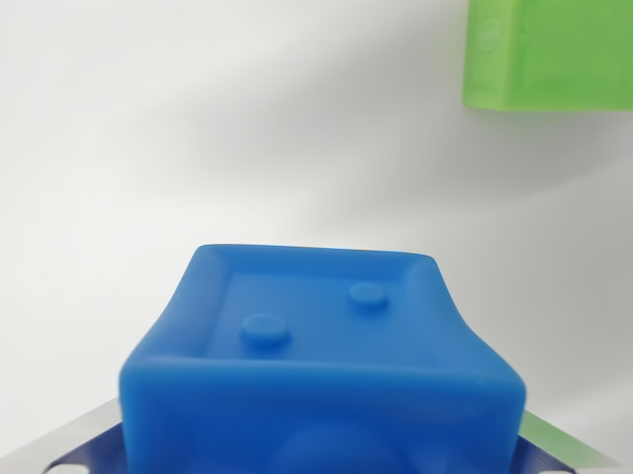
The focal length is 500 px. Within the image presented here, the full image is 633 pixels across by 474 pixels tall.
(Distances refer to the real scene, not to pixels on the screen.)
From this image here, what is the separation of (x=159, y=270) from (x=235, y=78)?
100mm

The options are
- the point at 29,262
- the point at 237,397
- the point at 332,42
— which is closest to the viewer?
the point at 237,397

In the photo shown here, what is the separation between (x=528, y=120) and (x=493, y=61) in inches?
2.20

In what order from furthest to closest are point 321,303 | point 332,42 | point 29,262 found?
point 29,262
point 332,42
point 321,303

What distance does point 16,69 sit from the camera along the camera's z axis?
0.731ft

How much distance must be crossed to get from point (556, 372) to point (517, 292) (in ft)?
0.169

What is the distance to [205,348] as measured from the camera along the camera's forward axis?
74 millimetres

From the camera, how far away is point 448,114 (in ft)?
0.745

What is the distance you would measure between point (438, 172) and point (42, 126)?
0.183 meters

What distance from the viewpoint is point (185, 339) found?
0.249ft

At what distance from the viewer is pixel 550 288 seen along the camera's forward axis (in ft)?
0.823

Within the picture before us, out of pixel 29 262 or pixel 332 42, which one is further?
pixel 29 262

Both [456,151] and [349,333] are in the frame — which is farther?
[456,151]

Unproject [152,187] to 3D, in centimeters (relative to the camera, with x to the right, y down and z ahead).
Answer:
(-8.1, -2.4, 23.8)

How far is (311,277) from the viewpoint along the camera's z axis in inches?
3.92

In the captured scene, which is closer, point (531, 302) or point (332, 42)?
point (332, 42)

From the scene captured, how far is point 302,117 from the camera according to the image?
22.8cm

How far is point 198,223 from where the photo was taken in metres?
0.243

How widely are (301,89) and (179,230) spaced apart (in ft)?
0.292

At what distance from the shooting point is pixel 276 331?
3.01 inches

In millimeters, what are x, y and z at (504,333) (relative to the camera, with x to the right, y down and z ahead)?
(93, 49, 258)

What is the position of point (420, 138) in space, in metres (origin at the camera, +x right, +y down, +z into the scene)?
(0.044, -0.046, 0.230)

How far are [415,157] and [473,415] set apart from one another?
17.4 cm
